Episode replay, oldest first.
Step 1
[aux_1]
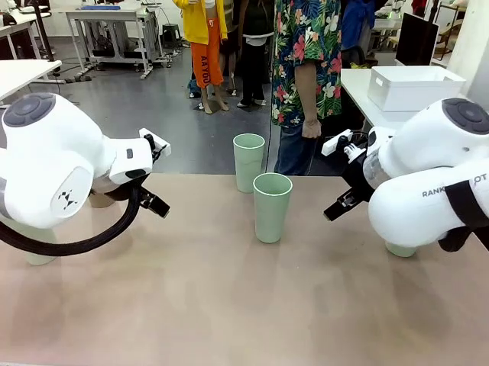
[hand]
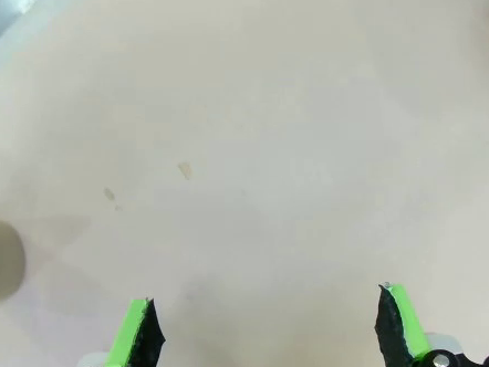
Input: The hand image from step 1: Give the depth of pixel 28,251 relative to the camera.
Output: The depth is 11.0 inches.
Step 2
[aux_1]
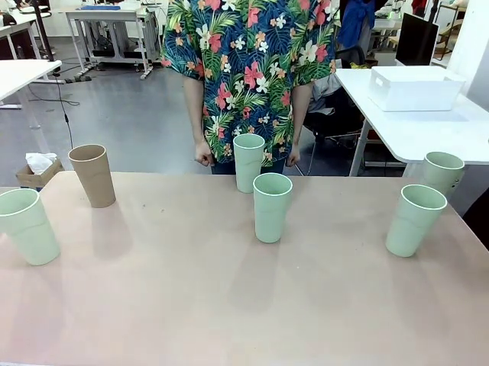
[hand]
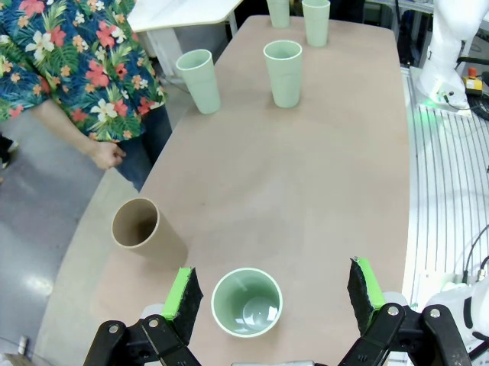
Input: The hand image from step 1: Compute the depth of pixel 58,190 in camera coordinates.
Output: It's 11.1 inches away.
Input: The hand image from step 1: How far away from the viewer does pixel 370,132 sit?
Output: Approximately 9.8 inches.
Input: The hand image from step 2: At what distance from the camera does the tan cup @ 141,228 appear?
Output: Depth: 18.6 inches.
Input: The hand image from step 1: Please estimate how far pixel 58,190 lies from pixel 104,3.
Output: The distance is about 6.2 inches.
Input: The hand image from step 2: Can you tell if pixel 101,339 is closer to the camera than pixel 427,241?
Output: Yes.
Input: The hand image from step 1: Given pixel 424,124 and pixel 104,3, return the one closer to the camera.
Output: Pretty sure it's pixel 424,124.
